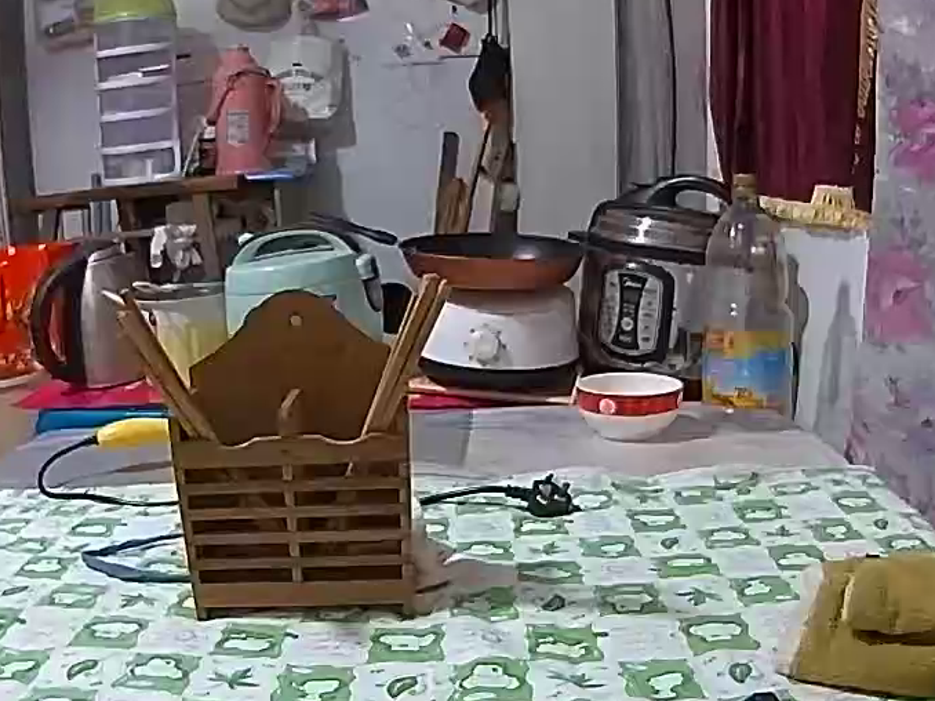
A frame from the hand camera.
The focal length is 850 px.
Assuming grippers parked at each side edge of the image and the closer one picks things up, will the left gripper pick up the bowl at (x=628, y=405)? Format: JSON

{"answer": "no"}

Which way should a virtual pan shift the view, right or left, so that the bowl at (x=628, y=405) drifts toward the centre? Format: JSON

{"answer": "right"}

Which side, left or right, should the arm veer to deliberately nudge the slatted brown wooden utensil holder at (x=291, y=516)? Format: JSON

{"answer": "left"}

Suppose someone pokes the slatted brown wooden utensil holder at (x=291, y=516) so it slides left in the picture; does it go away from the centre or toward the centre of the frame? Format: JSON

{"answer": "away from the centre"}

